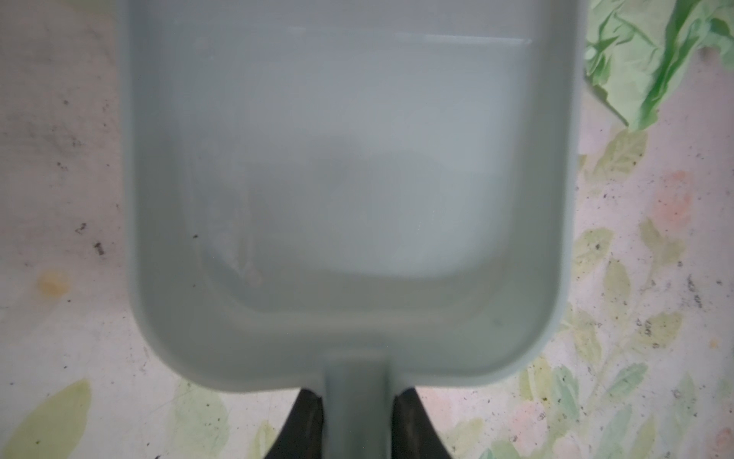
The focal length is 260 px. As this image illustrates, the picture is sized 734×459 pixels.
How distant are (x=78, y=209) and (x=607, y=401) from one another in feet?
1.16

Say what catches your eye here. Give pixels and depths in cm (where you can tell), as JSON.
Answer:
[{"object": "green wad", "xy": [643, 56], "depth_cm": 16.0}, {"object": "grey-blue dustpan", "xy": [349, 179]}]

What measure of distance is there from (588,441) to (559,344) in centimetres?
8.1

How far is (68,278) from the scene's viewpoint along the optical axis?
11.8cm

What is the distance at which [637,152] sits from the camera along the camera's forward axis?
18.3cm

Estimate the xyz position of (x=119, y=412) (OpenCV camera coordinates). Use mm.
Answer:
(-117, 88, 127)

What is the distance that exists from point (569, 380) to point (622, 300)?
0.07 m

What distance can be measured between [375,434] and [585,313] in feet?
0.64

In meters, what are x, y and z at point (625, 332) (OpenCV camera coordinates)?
(0.202, 0.079, 0.194)

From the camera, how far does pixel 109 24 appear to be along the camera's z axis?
0.375 feet

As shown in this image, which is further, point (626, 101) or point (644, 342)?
point (644, 342)

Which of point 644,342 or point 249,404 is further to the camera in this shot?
point 644,342

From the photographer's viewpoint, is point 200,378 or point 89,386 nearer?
point 200,378

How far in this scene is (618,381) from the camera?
0.20 m

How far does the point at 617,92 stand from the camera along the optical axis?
16.2cm

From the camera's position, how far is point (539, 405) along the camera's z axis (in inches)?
7.17

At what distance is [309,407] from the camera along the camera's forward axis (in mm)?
72

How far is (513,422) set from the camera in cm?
17.9
